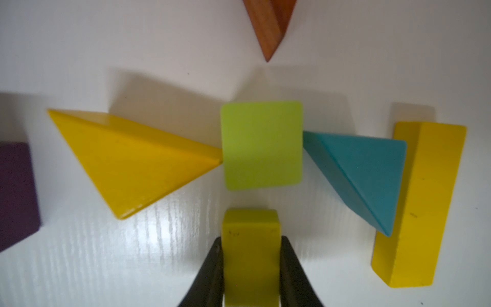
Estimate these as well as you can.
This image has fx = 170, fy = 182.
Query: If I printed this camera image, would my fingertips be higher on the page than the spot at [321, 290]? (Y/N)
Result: Y
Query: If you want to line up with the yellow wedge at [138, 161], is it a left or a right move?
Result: left
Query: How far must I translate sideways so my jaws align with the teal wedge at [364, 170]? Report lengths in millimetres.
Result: right 50 millimetres
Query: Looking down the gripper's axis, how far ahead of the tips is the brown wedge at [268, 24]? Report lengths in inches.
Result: ~1.1 inches
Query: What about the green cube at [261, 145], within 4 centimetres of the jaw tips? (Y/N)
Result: N
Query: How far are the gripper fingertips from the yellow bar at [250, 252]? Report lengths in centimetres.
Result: ~1.3 centimetres
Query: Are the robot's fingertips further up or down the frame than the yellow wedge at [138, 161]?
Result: down
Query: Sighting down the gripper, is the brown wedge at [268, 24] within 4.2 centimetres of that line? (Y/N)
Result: N
